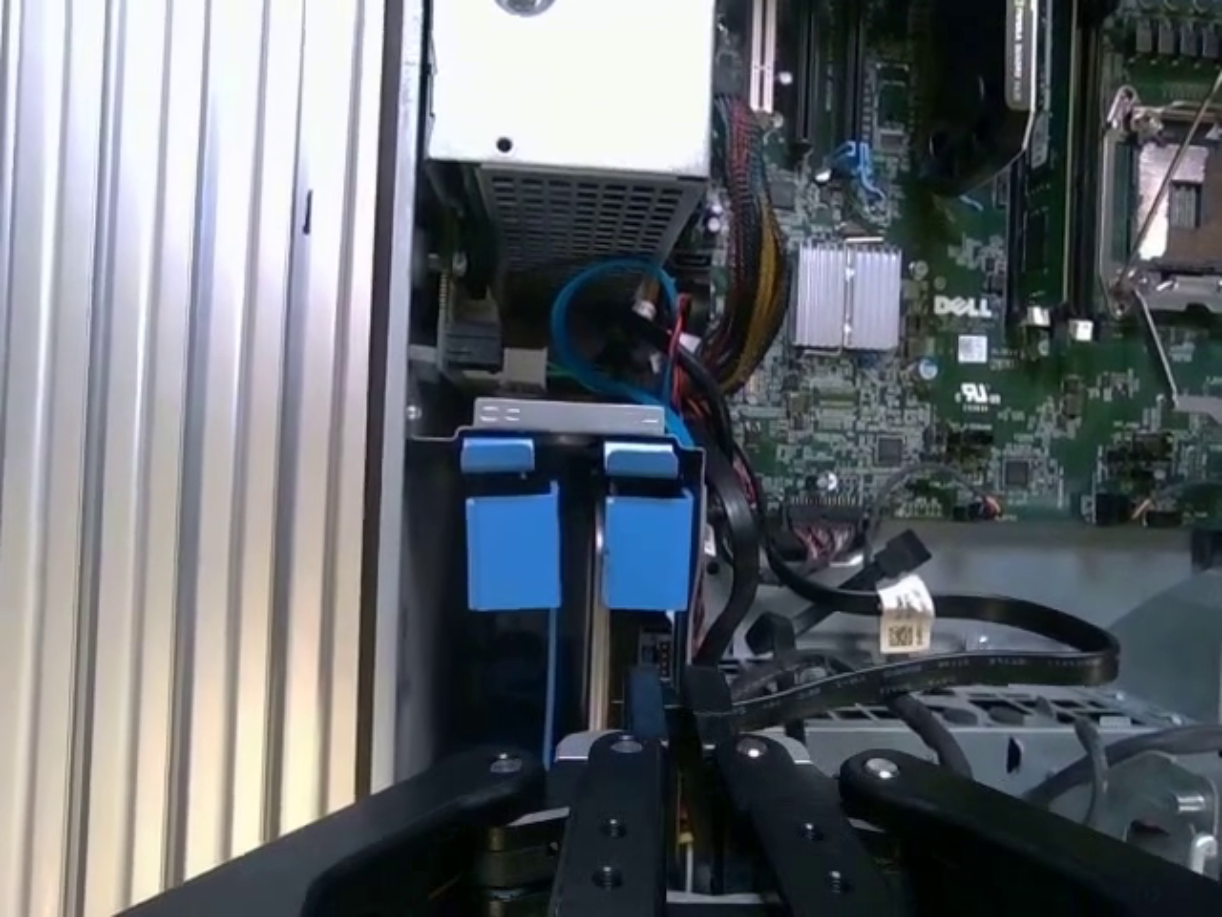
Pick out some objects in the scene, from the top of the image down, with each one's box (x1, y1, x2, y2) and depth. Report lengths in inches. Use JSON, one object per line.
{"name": "green motherboard", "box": [733, 0, 1222, 523], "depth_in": 12.7}
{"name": "multicolored wire bundle", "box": [701, 96, 789, 395], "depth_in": 9.6}
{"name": "blue cable", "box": [829, 141, 886, 203], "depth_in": 12.0}
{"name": "silver heat sink", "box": [790, 243, 903, 352], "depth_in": 12.2}
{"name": "blue cable", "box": [550, 258, 693, 447], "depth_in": 9.3}

